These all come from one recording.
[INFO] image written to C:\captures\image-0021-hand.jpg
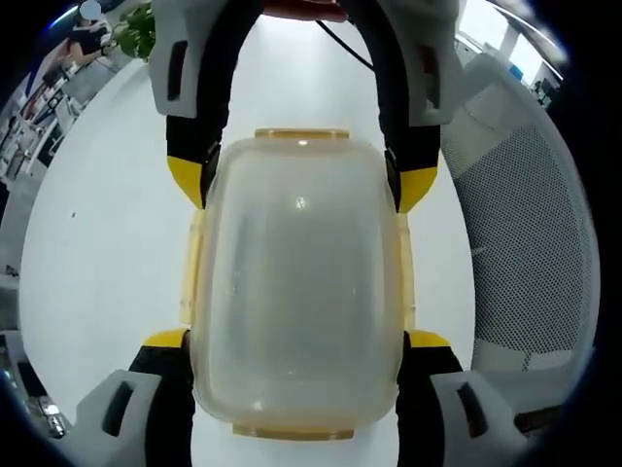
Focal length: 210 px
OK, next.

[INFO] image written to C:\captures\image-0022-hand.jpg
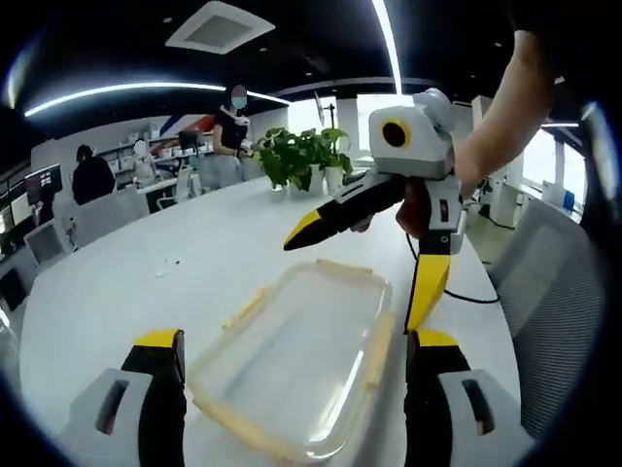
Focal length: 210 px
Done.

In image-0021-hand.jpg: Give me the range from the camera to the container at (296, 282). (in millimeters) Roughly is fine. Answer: Maybe 142 millimeters.
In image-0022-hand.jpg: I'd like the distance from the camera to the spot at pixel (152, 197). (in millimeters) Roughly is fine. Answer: That's 2421 millimeters.
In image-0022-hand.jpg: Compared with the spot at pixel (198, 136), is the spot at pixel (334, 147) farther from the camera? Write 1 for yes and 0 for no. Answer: 0
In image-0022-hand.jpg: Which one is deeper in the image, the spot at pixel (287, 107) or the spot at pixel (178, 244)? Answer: Farther: the spot at pixel (287, 107)
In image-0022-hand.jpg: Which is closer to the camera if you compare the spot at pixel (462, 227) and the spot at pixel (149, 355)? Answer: The nearer one is the spot at pixel (149, 355).
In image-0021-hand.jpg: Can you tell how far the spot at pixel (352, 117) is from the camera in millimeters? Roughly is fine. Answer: The spot at pixel (352, 117) sits about 231 millimeters away.
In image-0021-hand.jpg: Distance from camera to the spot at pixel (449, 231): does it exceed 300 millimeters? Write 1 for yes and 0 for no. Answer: 0
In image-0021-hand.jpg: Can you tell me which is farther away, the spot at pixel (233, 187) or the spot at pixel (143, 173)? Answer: The spot at pixel (143, 173).
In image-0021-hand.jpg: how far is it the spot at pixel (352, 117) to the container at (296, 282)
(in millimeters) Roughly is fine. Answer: Estimated: 217 millimeters.
